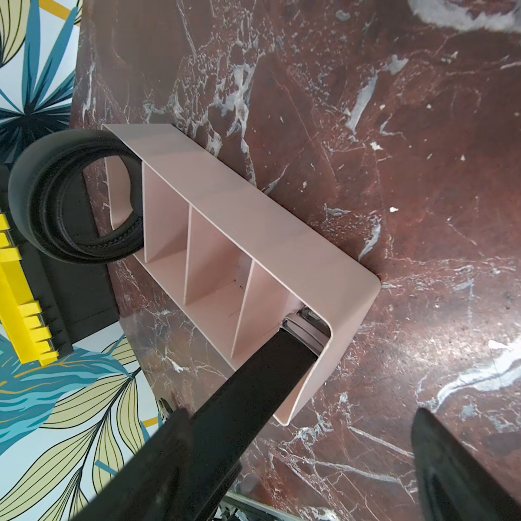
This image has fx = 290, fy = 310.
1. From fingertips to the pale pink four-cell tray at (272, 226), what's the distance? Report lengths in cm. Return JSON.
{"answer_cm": 15.3}
